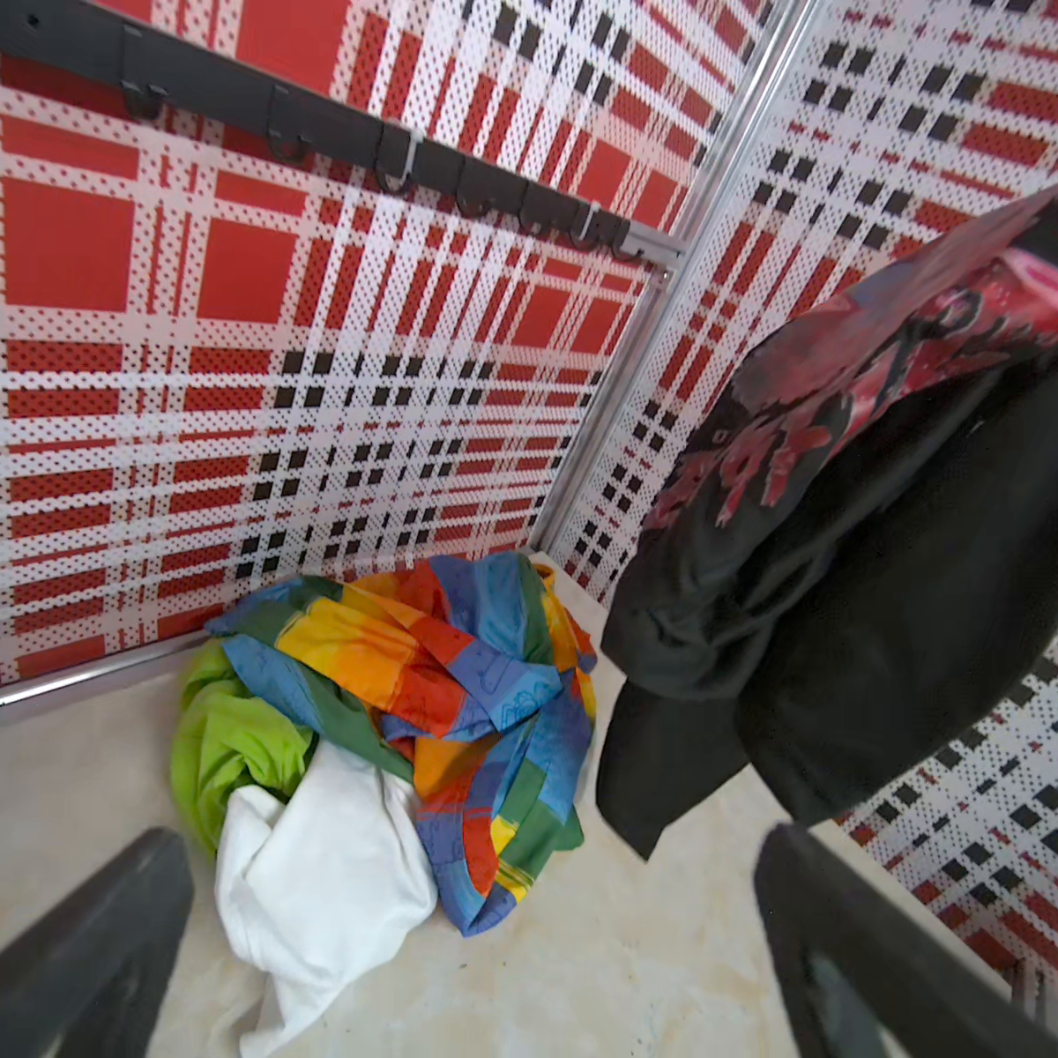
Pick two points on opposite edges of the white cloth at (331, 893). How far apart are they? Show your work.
Physical size ≈ 14.4 cm
Edges: (219, 911), (432, 878)
Apparent size = √((432 − 219)² + (911 − 878)²) = 216 px
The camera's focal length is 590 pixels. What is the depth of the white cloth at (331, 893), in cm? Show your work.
Depth = focal length × physical size / apparent size = 590 × 14.4 / 216 = 39.3 cm
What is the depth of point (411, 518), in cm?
78.8
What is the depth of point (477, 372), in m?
0.693
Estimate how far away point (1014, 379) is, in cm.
22.4
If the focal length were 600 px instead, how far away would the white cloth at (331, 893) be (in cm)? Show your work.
Depth = focal length × physical size / apparent size = 600 × 14.4 / 216 = 40.0 cm
